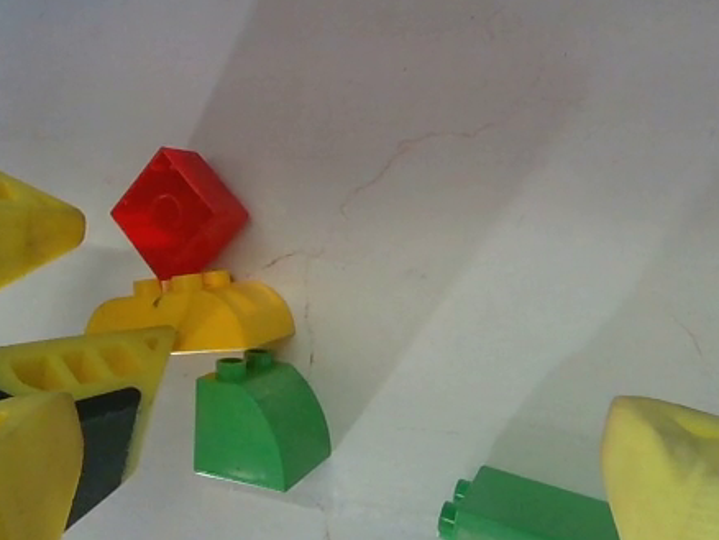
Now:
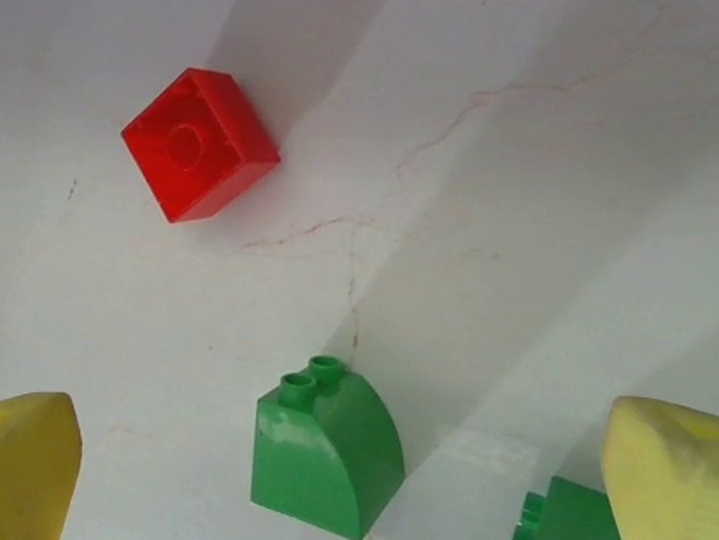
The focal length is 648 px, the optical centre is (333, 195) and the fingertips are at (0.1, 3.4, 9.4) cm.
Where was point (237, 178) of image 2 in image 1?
[211, 231]
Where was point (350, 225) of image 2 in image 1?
[304, 258]
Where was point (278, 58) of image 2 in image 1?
[242, 130]
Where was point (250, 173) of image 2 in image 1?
[222, 227]
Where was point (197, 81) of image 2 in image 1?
[170, 157]
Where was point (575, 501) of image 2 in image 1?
[502, 484]
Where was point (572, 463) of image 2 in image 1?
[497, 452]
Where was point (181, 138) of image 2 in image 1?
[162, 206]
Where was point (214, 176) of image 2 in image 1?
[192, 231]
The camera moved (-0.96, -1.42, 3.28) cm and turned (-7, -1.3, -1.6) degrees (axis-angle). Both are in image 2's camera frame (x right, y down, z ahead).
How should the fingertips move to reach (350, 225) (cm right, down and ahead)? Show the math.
Same point in image 1: (304, 258)
Lens distortion: small
With the camera's turn undone = (304, 258) rotated by (7, 1.3, 1.6) degrees = (318, 178)
Disparity in y = 178 - 225 = -47 px
Pixels from centre = 178 - 195 = -17 px
Depth = (focal length * move down - pixels from centre * move ahead) / disparity = (648 * (-1.42) - (-17) * 3.28) / (-47) = (-920.16 - (-55.76)) / (-47) = -864.4 / (-47) = 18.4 cm
Right of the camera = (x - centre x) * depth / focal length = (350 - 333) * 18.4 / 648 = 0.5 cm
Down from the camera = (y - centre y) * depth / focal length = (225 - 195) * 18.4 / 648 = 0.9 cm
From the fingertips = (right, down, depth) - fingertips = (0.5, 0.9, 18.4) - (0.1, 3.4, 9.4) = (0.4, -2.5, 9.0) cm
Between the fingers? no
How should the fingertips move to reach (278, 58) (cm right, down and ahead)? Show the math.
Same point in image 1: (242, 130)
Lens distortion: small
With the camera's turn undone = (242, 130) rotated by (7, 1.3, 1.6) degrees = (258, 47)
Disparity in x = 258 - 278 = -20 px
Pixels from centre = 258 - 333 = -75 px
Depth = (focal length * move right - pixels from centre * move ahead) / disparity = (648 * (-0.96) - (-75) * 3.28) / (-20) = (-622.08 - (-246)) / (-20) = -376.08 / (-20) = 18.8 cm
Right of the camera = (x - centre x) * depth / focal length = (278 - 333) * 18.8 / 648 = -1.6 cm
Down from the camera = (y - centre y) * depth / focal length = (58 - 195) * 18.8 / 648 = -4.0 cm
From the fingertips = (right, down, depth) - fingertips = (-1.6, -4.0, 18.8) - (0.1, 3.4, 9.4) = (-1.7, -7.4, 9.4) cm
Between the fingers? no
